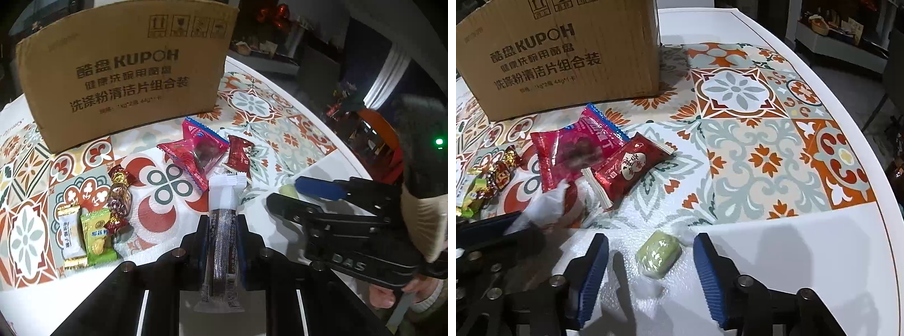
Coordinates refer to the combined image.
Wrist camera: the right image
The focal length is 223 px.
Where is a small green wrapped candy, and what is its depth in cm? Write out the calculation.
Position in the image: (659, 254)
Edge pixels: (643, 243), (672, 266)
Size in pixels = sqrt((672 - 643)^2 + (266 - 243)^2) = 37 px
Actual size ≈ 2.1 cm
Depth = focal length * actual size / size in pixels = 223 * 2.1 / 37 = 12.7 cm
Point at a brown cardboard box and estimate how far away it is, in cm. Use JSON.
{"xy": [561, 50], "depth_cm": 16.4}
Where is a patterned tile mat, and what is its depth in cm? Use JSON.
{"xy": [756, 132], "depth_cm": 17.1}
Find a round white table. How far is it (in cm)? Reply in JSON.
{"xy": [810, 277], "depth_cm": 10.1}
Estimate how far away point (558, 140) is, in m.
0.156
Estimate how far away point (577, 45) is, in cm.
16.1
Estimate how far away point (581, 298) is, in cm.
7.0
